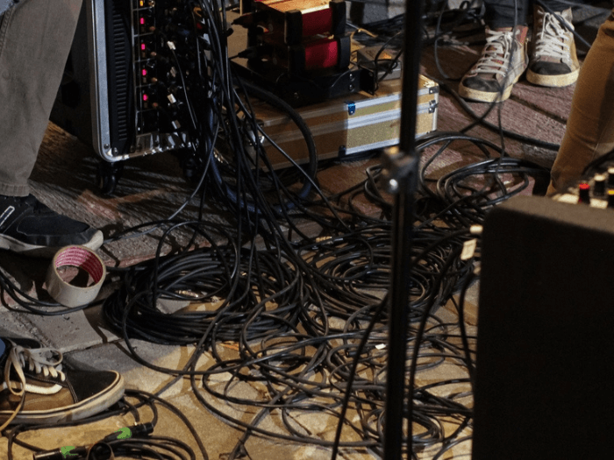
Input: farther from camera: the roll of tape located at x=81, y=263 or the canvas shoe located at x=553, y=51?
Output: canvas shoe
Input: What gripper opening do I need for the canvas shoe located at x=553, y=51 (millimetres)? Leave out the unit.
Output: 90
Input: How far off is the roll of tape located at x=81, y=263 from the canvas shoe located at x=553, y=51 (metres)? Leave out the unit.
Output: 1.20
